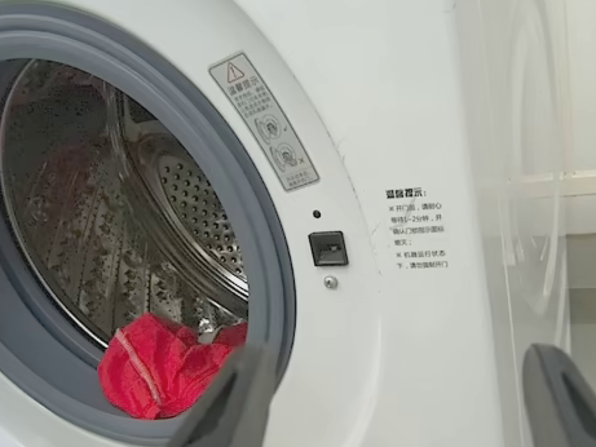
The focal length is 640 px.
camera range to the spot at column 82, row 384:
55.0 centimetres
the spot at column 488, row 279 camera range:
32.2 centimetres
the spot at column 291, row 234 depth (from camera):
37.7 centimetres
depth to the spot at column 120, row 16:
36.6 centimetres
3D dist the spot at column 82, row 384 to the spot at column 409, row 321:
33.0 centimetres
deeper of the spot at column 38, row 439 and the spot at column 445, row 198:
The spot at column 38, row 439
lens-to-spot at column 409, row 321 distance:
34.3 centimetres
